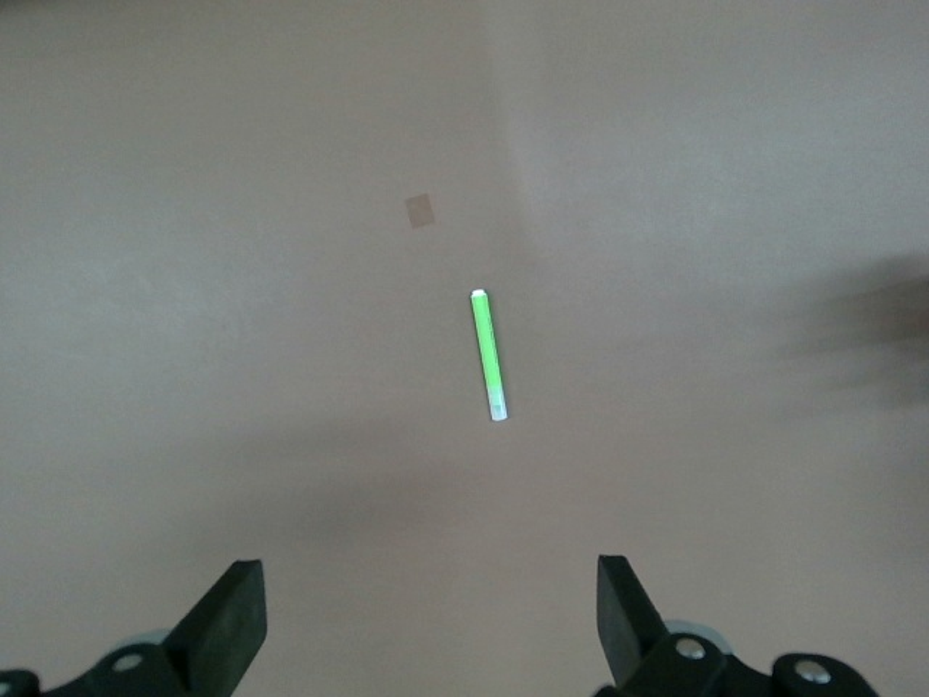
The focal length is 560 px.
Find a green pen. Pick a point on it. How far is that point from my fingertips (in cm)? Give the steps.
Where the fingertips would meet: at (433, 567), depth ≈ 16.4 cm
Green pen: at (479, 298), depth ≈ 55.9 cm
Forward = object depth − fingertip depth = 55.9 − 16.4 = 39.5 cm
Right of the fingertips ≈ 2.1 cm
Down from the fingertips ≈ -11.8 cm
Distance = √(forward² + right² + down²) = √(39.5² + 2.1² + (-11.8)²) = 41.3 cm
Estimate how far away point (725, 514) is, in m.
0.57
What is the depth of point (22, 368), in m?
0.60
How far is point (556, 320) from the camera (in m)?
0.56
